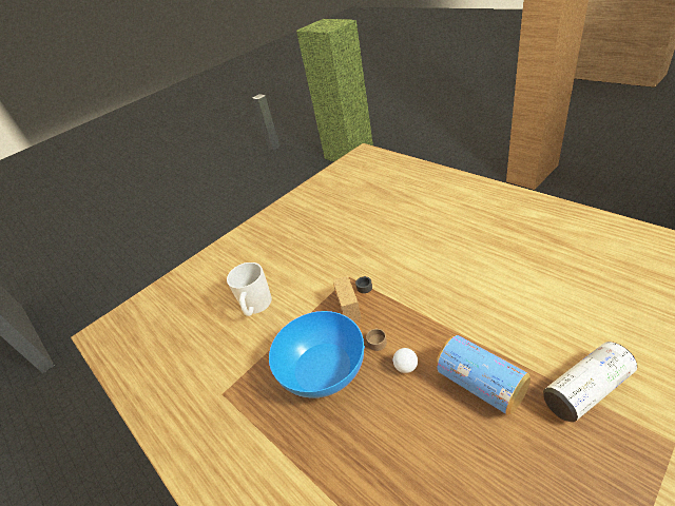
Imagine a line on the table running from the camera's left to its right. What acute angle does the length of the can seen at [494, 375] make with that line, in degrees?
Around 44 degrees.

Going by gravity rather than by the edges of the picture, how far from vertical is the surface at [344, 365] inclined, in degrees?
Around 89 degrees.

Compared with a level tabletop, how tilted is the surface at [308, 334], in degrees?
Around 53 degrees.

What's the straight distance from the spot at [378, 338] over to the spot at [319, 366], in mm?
Around 115 mm.

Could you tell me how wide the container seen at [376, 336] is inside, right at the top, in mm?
Around 31 mm.

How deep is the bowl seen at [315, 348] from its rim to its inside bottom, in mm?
Around 55 mm.

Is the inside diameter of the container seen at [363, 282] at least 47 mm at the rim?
No.

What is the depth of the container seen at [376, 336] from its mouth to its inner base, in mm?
Around 14 mm.

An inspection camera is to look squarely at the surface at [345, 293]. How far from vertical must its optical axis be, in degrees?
Around 0 degrees.

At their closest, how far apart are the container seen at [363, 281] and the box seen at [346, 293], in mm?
Around 12 mm.

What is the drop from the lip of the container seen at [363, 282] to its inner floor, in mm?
Around 12 mm.

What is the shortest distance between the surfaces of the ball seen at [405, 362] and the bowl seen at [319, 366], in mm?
Around 49 mm.

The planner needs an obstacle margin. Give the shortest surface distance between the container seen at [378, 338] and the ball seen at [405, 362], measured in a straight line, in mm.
Around 34 mm.

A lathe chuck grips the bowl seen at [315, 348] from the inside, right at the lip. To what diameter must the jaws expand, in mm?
Around 156 mm.

